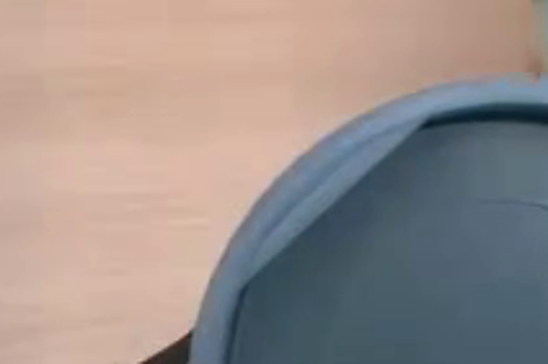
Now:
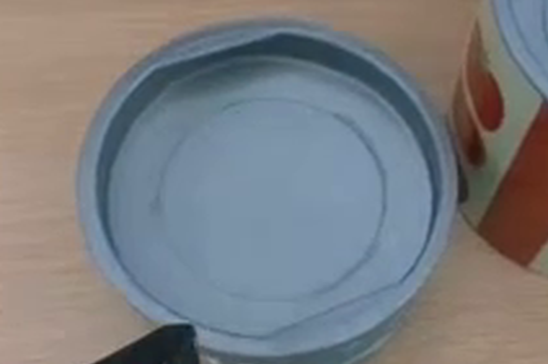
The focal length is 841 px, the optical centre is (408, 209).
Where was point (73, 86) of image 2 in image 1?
[214, 85]
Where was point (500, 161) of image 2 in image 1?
out of view
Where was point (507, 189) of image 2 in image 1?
out of view
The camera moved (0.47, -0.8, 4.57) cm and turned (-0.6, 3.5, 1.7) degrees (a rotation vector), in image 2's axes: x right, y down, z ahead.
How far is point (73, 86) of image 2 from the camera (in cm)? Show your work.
Match in image 1: (214, 85)
Lens distortion: small
Without the rotation = (214, 85) rotated by (0.6, -3.5, -1.7) degrees = (155, 81)
Disparity in x = 155 - 73 = 82 px
Pixels from centre = 155 - 408 = -253 px
Depth = (focal length × move right - pixels from centre × move ahead) / disparity = (841 × 0.47 - (-253) × 4.57) / 82 = (395.27 - (-1156.21)) / 82 = 1551.48 / 82 = 18.9 cm
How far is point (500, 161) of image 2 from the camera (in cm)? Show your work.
Match in image 1: out of view, so can't triangulate
Depth ≈ 15.4 cm
